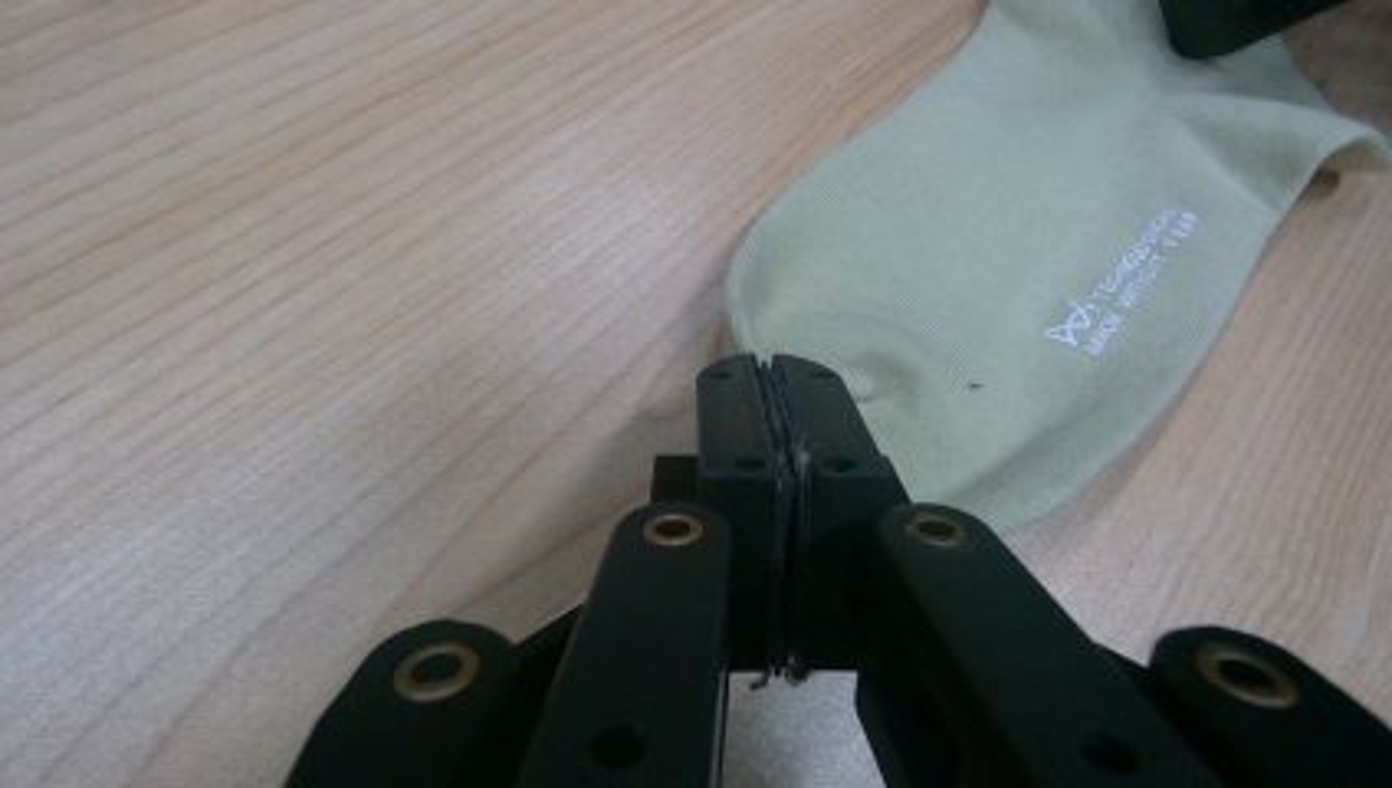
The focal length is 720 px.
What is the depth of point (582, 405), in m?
0.11
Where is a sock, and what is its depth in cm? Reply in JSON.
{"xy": [1002, 257], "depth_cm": 13.4}
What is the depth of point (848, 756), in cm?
9.8
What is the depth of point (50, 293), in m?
0.11
